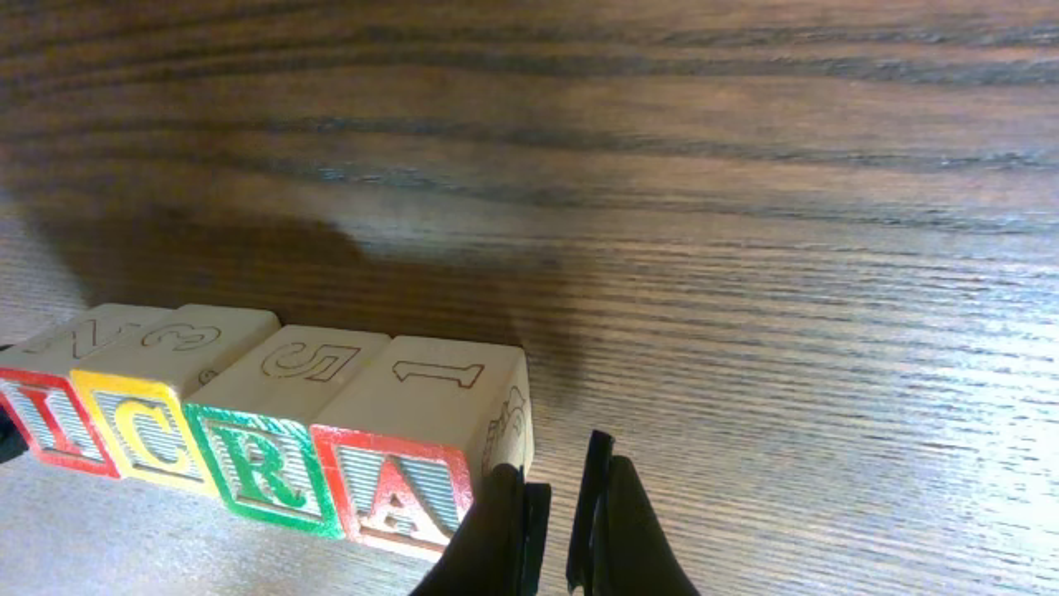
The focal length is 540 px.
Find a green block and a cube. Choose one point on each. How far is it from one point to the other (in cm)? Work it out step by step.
Green block: at (258, 454), depth ≈ 10.2 cm
Cube: at (252, 413), depth ≈ 9.7 cm
Difference in the image plane ≈ 0.9 cm
Depth difference = 10.2 − 9.7 = 0.5 cm
Straight-line distance = √(difference in the image plane² + depth difference²) = √(0.9² + 0.5²) = 1.0 cm
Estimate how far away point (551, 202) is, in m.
0.094
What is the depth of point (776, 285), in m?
0.088
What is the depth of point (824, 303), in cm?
8.7
